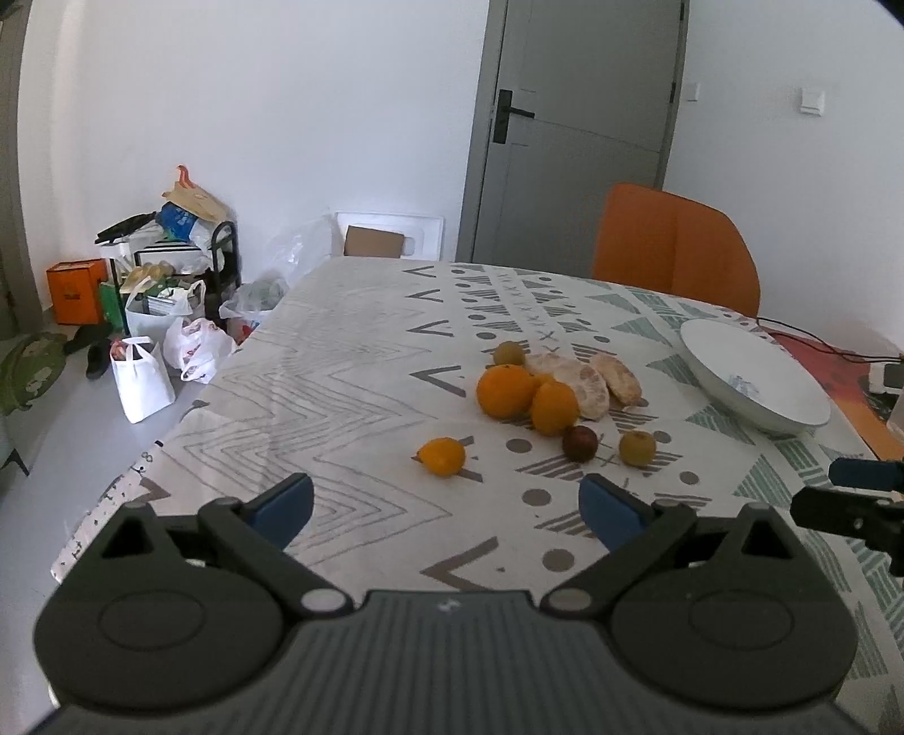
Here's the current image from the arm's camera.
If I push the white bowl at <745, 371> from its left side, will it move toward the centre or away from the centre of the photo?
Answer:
Away from the centre.
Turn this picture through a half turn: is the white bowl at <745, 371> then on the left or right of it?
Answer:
Left.
